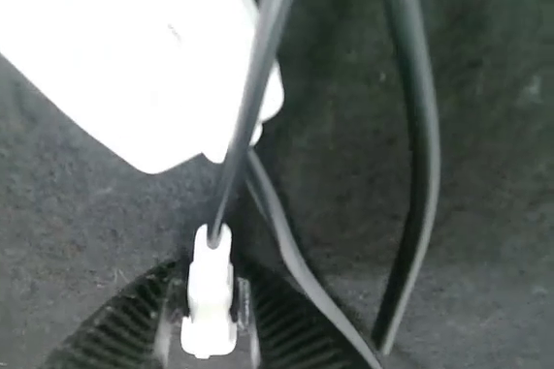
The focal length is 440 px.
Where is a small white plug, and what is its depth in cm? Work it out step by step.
Position in the image: (210, 292)
Edge pixels: (187, 291), (233, 291)
Span in the image = 233 - 187 = 46 px
Actual span ≈ 1.2 cm
Distance = focal length * actual span / span in the image = 440 * 1.2 / 46 = 11.5 cm
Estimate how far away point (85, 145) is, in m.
0.094
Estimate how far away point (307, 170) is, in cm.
9.5
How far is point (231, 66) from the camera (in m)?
0.070
